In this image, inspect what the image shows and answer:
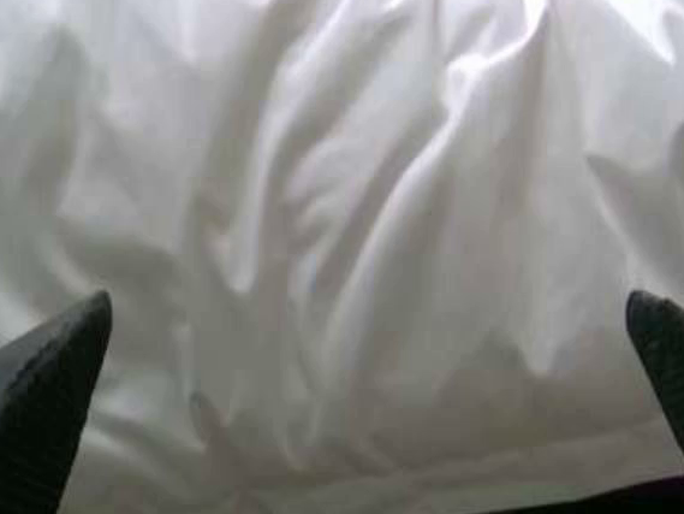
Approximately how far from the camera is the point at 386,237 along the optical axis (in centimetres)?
26.9

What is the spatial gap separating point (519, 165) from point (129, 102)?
181mm

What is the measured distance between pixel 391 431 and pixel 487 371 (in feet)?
0.173

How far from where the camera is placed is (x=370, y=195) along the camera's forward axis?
10.59 inches

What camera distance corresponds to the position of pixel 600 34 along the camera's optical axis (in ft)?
0.971

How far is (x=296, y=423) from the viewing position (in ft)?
0.942

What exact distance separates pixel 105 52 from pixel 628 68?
9.75 inches

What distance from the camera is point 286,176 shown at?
26.9 cm

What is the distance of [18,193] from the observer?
256 millimetres

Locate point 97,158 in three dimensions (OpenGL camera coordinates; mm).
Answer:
(-110, 33, -259)

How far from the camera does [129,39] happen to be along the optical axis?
10.32 inches

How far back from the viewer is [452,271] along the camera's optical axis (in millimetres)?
276

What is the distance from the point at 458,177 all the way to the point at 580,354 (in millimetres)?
92

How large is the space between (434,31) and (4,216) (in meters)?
0.207

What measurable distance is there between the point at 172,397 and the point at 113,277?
0.052 meters

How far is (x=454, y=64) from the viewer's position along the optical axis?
0.279 m

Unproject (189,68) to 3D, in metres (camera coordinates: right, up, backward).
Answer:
(-0.070, 0.064, -0.265)

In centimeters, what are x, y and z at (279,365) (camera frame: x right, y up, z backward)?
(-3.1, -4.0, -27.9)
